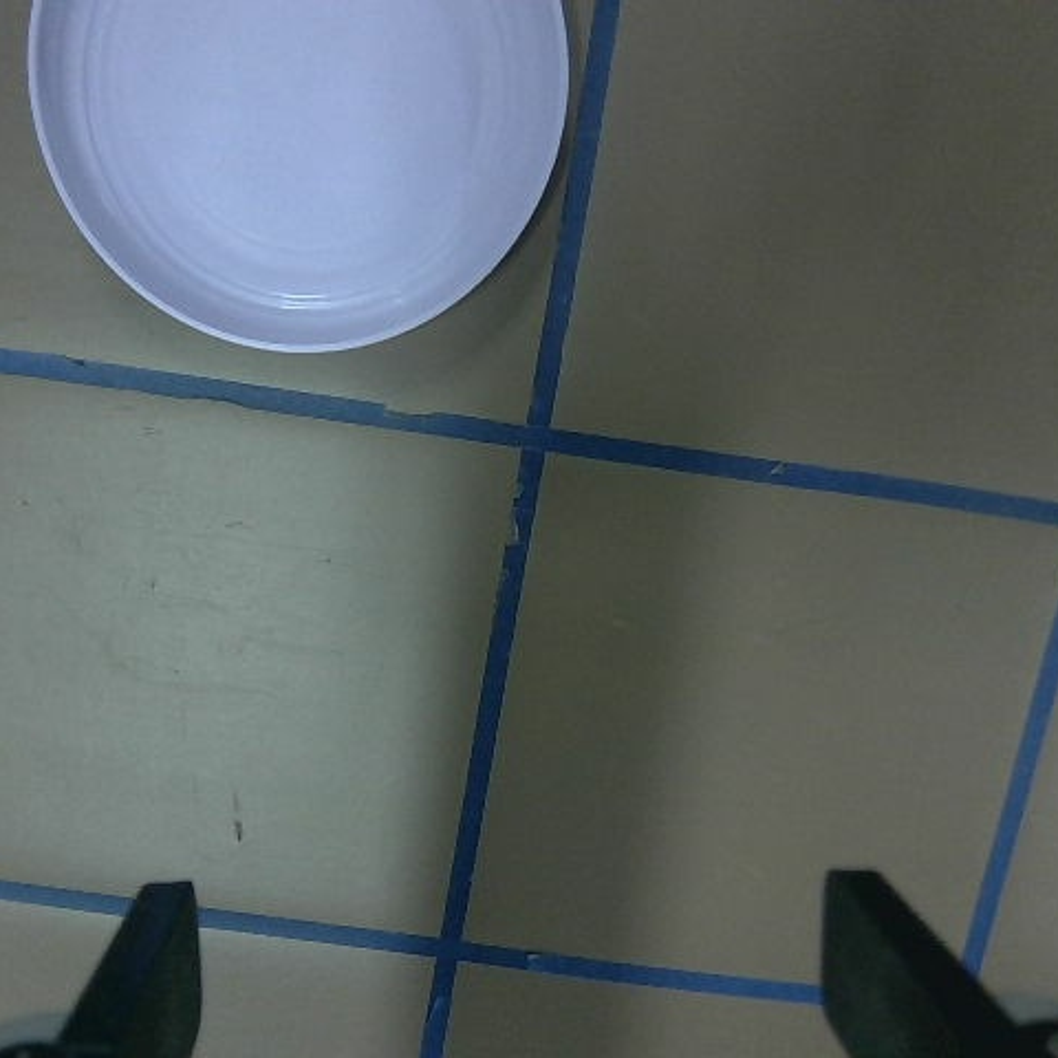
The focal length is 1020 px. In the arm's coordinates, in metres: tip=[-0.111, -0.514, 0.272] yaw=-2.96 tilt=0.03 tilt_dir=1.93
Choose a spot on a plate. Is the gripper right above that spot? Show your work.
Plate: at (303, 175)
Spot straight below the gripper: (454, 571)
Offset right in the picture ≈ -0.057 m
Offset up in the picture ≈ 0.163 m
Picture right, in the arm's axes = (cos(yaw), sin(yaw)) = (cos(-2.96), sin(-2.96)) = (-0.984, -0.181)
Picture up, in the arm's axes = (-sin(yaw), cos(yaw)) = (0.181, -0.984)
Move = offset right * picture right + offset up * picture up = -0.057 * (-0.984, -0.181) + 0.163 * (0.181, -0.984) = (0.086, -0.150) m
Goal = tip + move = (-0.111, -0.514) + (0.086, -0.150) = (-0.025, -0.664) m
Distance to move = sqrt(0.086^2 + (-0.150)^2) = 0.173 m
Lined up (within 0.02 m)? 0.173 >= 0.02, so no
